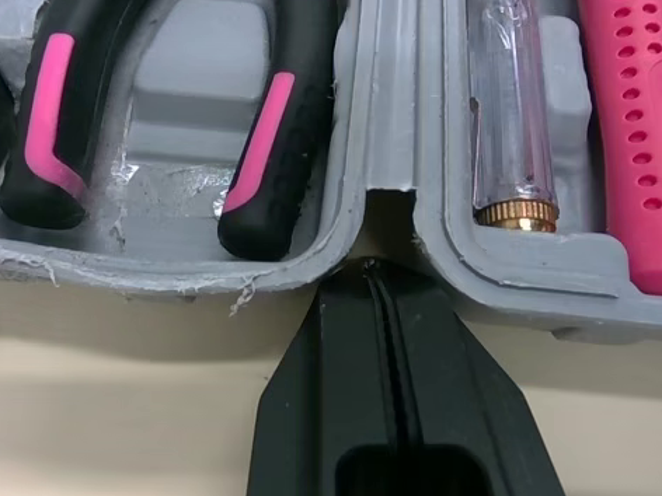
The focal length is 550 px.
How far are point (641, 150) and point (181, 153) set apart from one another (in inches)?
3.15

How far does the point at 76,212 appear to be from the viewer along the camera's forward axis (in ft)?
0.30

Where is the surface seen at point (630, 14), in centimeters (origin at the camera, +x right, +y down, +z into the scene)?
(5.7, -4.4, 10.3)

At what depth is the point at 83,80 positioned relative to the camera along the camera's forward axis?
9.4cm

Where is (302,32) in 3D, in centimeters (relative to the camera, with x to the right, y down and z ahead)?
(-0.5, -3.8, 9.8)

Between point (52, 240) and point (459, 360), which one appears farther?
point (52, 240)

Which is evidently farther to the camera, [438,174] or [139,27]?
[139,27]

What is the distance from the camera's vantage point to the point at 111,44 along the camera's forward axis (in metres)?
0.10

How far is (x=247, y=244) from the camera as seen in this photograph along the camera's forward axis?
0.283 ft

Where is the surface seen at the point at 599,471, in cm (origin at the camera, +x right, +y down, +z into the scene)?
(4.4, 3.7, 9.2)

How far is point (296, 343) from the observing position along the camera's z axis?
0.254 ft

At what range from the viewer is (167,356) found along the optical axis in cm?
9.5

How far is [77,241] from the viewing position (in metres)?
0.09

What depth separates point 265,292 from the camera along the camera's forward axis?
78 mm

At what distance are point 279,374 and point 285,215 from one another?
27 millimetres

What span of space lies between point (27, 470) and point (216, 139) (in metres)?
0.06

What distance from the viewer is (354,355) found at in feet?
0.22

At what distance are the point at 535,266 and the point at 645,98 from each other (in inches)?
1.62

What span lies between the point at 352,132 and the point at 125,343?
5.3 cm
